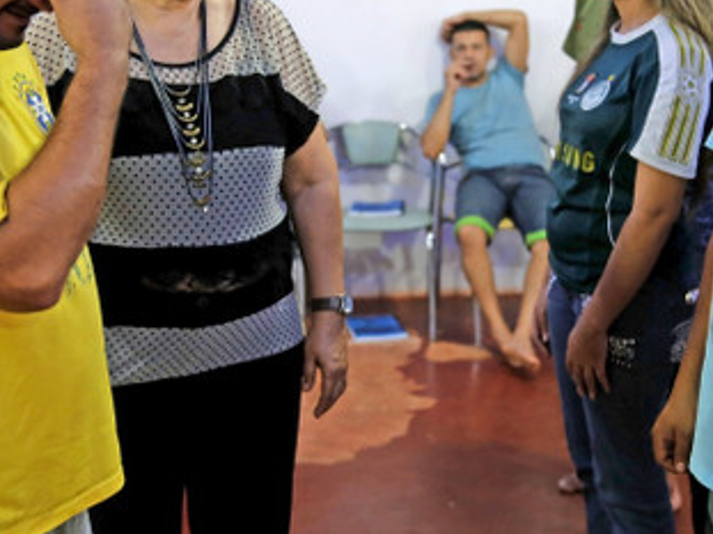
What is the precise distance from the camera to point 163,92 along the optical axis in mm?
1661

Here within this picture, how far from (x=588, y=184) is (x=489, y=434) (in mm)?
1739

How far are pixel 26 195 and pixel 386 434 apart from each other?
2.64m

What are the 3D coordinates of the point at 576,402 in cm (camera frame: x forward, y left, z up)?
(233, -47, -29)

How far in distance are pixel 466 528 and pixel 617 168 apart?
52.0 inches

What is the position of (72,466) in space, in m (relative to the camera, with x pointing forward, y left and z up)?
(1.30, 0.33, -0.23)

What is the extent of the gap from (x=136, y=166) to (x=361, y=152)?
11.2ft

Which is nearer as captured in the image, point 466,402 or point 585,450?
point 585,450

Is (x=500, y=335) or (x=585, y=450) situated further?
(x=500, y=335)

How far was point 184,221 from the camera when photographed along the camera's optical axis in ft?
5.56

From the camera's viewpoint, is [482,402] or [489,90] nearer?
[482,402]

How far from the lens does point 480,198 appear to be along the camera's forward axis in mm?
4708

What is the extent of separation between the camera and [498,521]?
9.81ft

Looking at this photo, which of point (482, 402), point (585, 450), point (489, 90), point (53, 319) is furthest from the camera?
point (489, 90)

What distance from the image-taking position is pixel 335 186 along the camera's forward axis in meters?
1.93

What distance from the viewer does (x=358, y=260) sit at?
17.4ft

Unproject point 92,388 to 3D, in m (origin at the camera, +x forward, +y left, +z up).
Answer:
(1.34, 0.32, -0.15)

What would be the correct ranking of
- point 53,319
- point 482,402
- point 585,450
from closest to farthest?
1. point 53,319
2. point 585,450
3. point 482,402

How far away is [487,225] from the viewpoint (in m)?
4.64

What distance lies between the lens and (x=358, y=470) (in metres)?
3.34

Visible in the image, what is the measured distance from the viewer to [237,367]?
1771 millimetres

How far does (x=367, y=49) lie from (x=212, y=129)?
354cm

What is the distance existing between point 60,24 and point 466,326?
384cm
